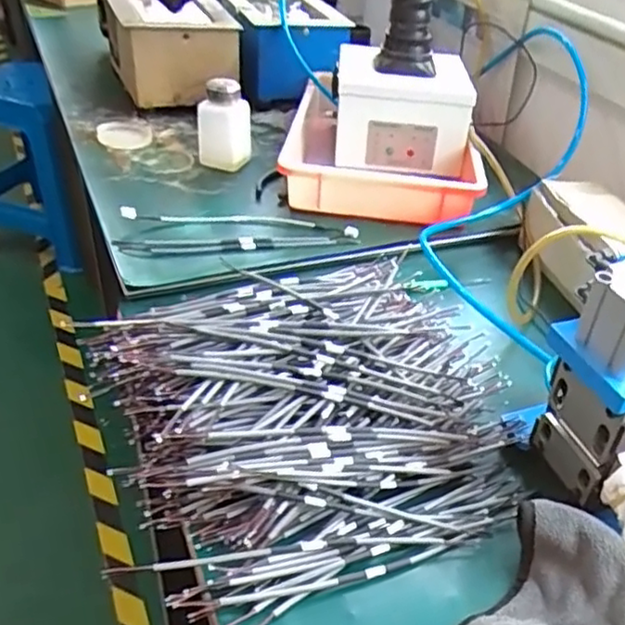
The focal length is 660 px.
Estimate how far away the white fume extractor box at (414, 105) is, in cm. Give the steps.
Edges: (337, 109), (474, 109)
Real size ≈ 19.3 cm
Size in the image = 474 − 337 = 137 px
Distance = focal length × real size / size in the image = 660 × 19.3 / 137 = 93.0 cm
